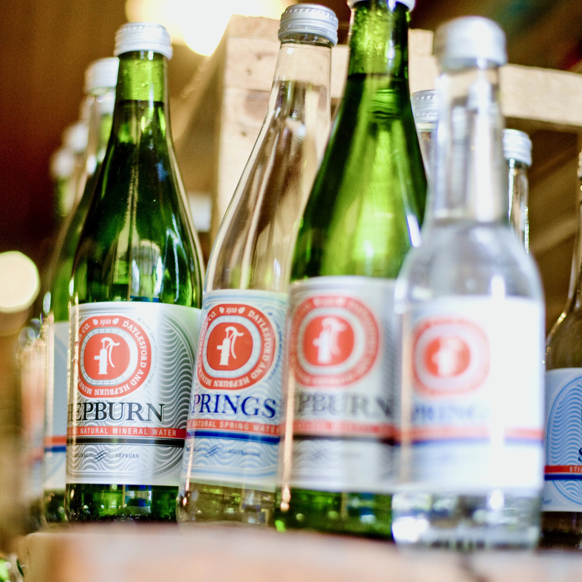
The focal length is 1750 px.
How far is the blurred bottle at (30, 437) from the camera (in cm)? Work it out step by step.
Endpoints: (32, 319), (30, 530)
Actual size: about 16.7 cm
Apparent size = sqrt((32 - 30)^2 + (530 - 319)^2) = 211 px
Depth = focal length * actual size / apparent size = 1750 * 16.7 / 211 = 138.5 cm
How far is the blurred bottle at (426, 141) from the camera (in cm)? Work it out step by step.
Endpoints: (429, 89), (429, 181)
Actual size: about 4.7 cm
Apparent size = 181 - 89 = 92 px
Depth = focal length * actual size / apparent size = 1750 * 4.7 / 92 = 89.4 cm
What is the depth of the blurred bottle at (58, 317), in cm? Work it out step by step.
Endpoints: (102, 59), (46, 520)
Actual size: about 30.1 cm
Apparent size = sqrt((102 - 46)^2 + (520 - 59)^2) = 464 px
Depth = focal length * actual size / apparent size = 1750 * 30.1 / 464 = 113.5 cm
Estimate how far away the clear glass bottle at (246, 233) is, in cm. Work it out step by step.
Endpoints: (296, 3), (220, 521)
Actual size: about 23.8 cm
Apparent size = sqrt((296 - 220)^2 + (521 - 3)^2) = 524 px
Depth = focal length * actual size / apparent size = 1750 * 23.8 / 524 = 79.5 cm
